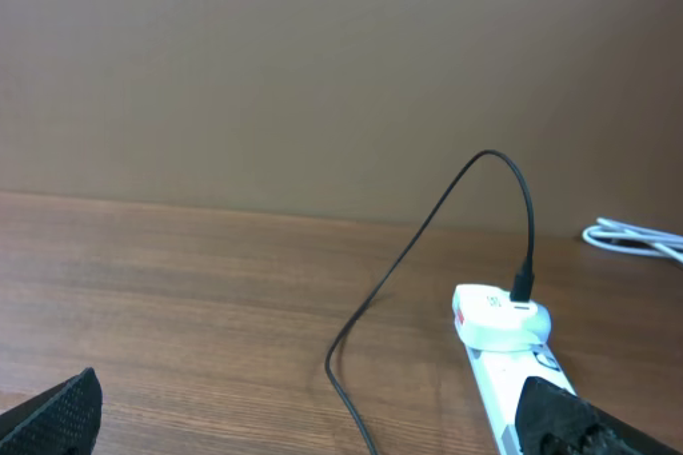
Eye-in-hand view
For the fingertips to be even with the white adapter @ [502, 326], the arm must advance 205 mm.
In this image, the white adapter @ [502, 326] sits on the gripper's right.
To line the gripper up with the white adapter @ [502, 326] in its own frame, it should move 148 mm right and 128 mm down.
